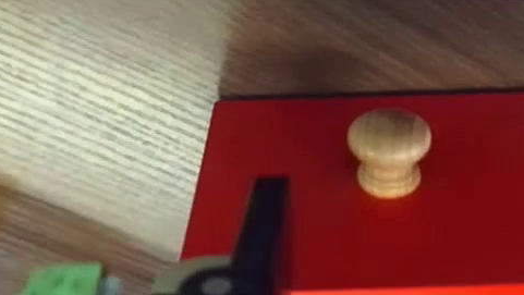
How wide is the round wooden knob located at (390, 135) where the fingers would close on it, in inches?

0.8

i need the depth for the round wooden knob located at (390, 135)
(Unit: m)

0.225

